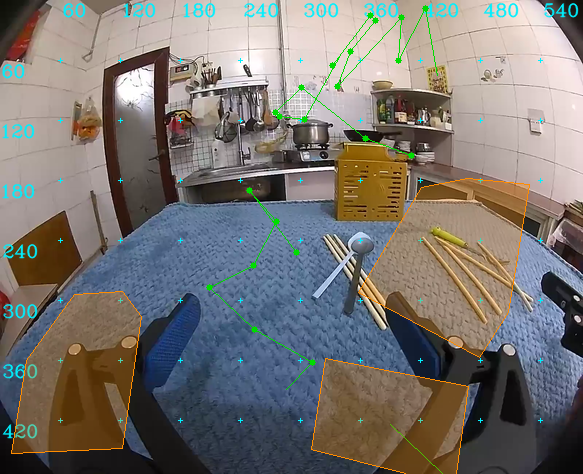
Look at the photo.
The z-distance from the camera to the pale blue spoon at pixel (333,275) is 28.2 cm.
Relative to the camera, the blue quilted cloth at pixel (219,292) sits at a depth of 27.0 cm.
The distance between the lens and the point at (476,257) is 29.3 cm.
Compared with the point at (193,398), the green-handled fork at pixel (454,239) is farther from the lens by 21.3 cm.
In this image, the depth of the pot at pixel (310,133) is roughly 135.2 cm.
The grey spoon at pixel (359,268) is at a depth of 29.5 cm.
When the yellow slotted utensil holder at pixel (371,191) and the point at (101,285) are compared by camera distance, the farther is the yellow slotted utensil holder at pixel (371,191).
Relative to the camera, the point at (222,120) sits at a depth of 128.8 cm.
